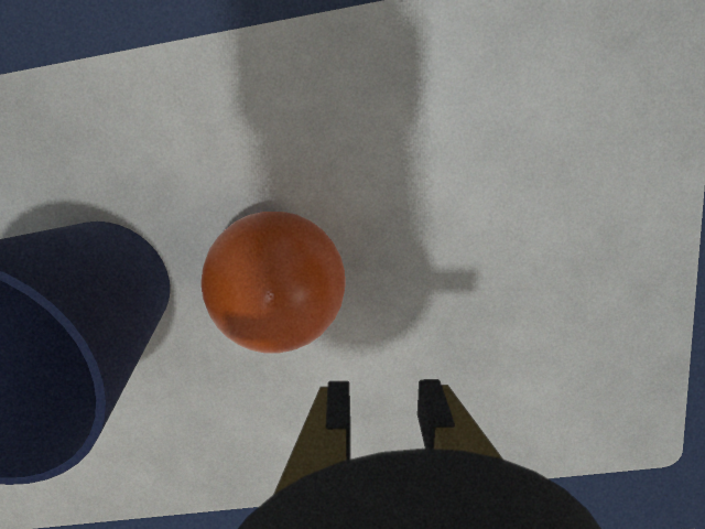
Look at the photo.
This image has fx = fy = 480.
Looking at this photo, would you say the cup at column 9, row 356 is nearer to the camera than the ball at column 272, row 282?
No.
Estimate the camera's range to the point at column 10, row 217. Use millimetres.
219mm.
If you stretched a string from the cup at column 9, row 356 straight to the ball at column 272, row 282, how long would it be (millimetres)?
124mm.
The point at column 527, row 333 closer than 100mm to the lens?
No.
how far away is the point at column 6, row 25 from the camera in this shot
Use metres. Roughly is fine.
0.19m.
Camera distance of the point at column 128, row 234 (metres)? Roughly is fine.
0.21m.
